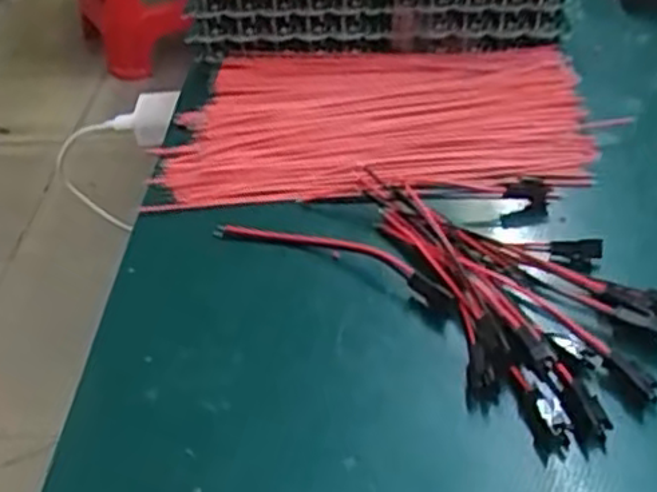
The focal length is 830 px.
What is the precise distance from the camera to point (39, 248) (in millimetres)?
1472

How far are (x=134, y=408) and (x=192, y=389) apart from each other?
0.062 ft

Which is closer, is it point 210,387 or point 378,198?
point 210,387

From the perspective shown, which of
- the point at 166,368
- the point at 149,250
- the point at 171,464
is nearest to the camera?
the point at 171,464

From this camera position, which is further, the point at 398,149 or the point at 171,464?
the point at 398,149

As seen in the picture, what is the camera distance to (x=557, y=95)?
39.5cm

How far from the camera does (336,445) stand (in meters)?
0.249

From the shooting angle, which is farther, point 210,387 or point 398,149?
point 398,149

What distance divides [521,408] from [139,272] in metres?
0.147

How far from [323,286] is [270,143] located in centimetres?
9.1

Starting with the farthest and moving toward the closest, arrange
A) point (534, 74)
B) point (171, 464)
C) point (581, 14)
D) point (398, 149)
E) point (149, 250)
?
1. point (581, 14)
2. point (534, 74)
3. point (398, 149)
4. point (149, 250)
5. point (171, 464)

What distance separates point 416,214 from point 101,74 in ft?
5.482

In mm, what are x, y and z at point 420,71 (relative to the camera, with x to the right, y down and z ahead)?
(46, -88, 415)

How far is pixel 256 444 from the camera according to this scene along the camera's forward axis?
25.0cm

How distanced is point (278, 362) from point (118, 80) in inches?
67.25

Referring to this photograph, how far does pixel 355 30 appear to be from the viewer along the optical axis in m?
0.436

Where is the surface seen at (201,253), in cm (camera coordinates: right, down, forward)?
(-5.0, 0.3, 32.4)

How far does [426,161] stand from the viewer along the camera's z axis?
0.363 meters

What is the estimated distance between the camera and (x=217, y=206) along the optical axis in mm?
342

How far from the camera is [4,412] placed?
3.971 ft

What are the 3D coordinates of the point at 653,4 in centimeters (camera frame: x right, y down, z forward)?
(18.7, -13.9, 47.7)

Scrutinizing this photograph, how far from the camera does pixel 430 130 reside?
0.375 meters

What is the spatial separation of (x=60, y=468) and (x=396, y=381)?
0.106m
